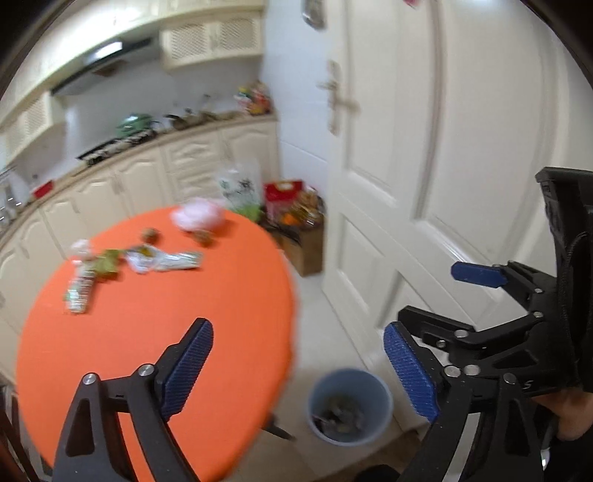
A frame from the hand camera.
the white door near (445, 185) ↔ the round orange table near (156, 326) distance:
48.4 cm
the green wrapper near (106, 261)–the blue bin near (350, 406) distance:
81.7 cm
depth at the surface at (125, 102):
118.6 cm
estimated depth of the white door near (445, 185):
34.4 cm
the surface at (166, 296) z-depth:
26.5 cm
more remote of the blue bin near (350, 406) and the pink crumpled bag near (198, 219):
the blue bin
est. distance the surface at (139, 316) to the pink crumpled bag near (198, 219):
19.5 cm
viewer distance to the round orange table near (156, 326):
22.9 cm
